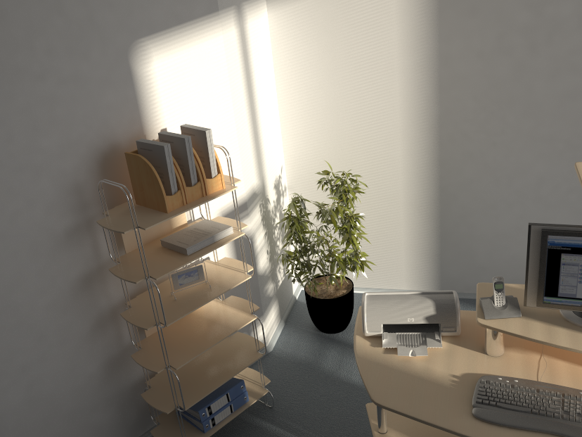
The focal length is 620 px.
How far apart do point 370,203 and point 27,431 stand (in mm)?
2569

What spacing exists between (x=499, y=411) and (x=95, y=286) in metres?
1.91

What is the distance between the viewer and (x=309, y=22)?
395 cm

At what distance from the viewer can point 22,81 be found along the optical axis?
8.42 ft

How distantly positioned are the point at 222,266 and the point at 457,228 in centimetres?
176

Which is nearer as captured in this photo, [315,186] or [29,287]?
[29,287]

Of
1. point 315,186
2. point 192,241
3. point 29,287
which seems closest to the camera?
point 29,287

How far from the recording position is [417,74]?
154 inches

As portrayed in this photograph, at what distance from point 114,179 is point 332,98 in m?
1.70

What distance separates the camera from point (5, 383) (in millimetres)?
2774

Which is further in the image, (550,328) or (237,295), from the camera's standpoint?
(237,295)

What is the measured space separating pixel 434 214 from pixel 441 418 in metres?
2.10

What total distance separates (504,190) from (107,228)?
2577mm

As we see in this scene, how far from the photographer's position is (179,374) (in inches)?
131

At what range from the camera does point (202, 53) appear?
323cm

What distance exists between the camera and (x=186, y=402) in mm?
3115

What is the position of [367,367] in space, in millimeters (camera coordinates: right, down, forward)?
(330, 640, 2680)

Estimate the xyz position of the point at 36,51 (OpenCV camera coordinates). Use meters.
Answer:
(-1.07, -0.70, 2.59)

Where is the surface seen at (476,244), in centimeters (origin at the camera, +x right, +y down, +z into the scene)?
(126, 18, 428)

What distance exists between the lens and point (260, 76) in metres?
3.89

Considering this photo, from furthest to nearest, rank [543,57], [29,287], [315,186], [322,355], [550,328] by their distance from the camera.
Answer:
[315,186] → [322,355] → [543,57] → [29,287] → [550,328]

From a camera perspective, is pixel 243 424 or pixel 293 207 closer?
pixel 243 424

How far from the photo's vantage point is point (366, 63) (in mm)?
3963
